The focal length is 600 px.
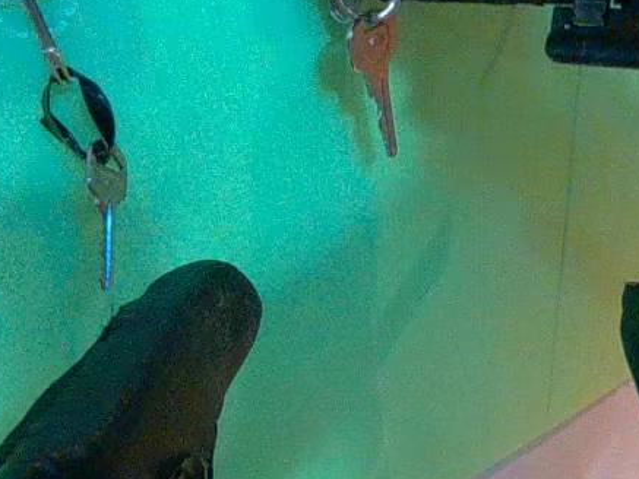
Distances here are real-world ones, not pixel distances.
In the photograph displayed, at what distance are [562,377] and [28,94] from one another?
325 mm

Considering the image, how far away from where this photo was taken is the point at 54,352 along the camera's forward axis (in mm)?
199

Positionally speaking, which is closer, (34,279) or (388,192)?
(34,279)

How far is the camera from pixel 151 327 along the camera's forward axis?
7.7 cm

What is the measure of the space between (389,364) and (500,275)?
0.072 m

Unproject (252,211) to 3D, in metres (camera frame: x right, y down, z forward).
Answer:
(-0.023, -0.010, 0.214)

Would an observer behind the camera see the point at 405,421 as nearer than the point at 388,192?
No

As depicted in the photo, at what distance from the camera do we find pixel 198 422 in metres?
0.079

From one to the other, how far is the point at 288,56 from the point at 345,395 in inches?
6.05

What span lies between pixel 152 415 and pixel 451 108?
196 mm

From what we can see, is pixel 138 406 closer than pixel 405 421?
Yes

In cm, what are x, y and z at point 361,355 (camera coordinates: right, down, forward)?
(1.9, 5.3, 26.9)

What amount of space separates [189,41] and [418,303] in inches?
5.99

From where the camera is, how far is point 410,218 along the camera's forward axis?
25.0 cm

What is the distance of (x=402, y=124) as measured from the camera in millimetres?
229

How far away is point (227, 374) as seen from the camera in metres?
0.091

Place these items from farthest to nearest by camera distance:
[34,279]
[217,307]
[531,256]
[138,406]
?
[531,256] → [34,279] → [217,307] → [138,406]

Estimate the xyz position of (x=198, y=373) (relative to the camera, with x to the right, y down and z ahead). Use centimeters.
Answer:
(-1.6, 1.7, 7.9)

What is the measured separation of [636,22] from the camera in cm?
13.6

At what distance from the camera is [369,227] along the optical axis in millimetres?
242

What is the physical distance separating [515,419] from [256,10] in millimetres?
282

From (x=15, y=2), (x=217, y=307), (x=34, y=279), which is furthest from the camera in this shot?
(x=34, y=279)

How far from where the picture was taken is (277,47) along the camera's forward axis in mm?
195
